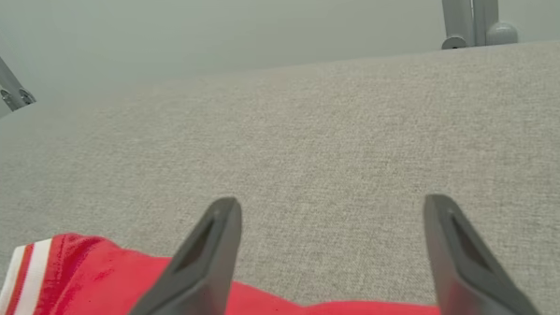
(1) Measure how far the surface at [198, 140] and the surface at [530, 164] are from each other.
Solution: 21.2 centimeters
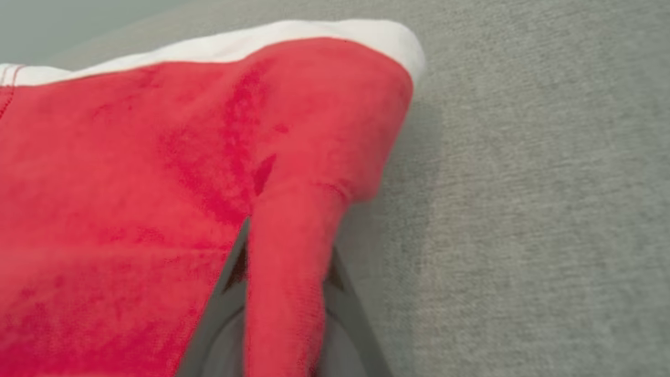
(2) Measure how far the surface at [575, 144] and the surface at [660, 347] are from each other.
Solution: 5.4 centimeters
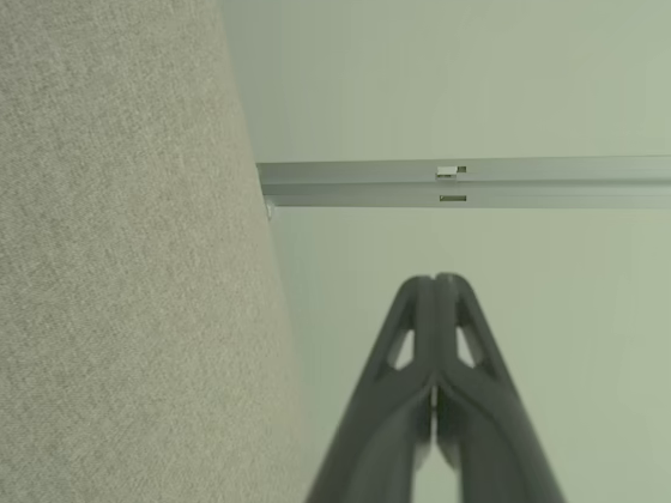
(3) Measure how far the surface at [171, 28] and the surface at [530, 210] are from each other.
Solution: 50.5 centimeters
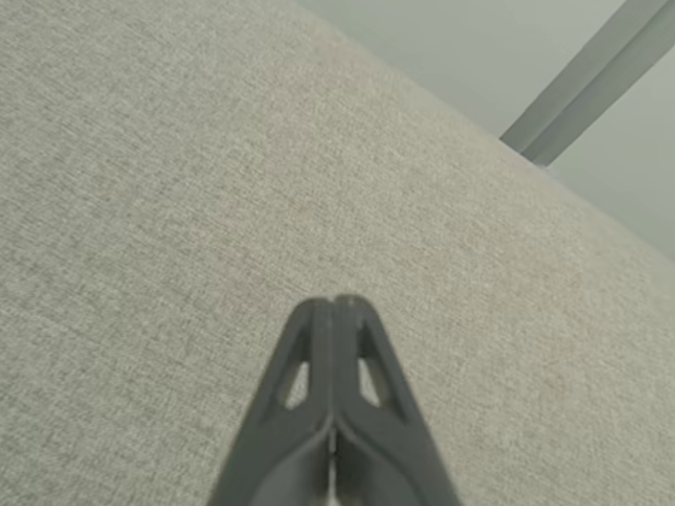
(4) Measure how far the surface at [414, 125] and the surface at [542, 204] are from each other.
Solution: 8.4 centimeters
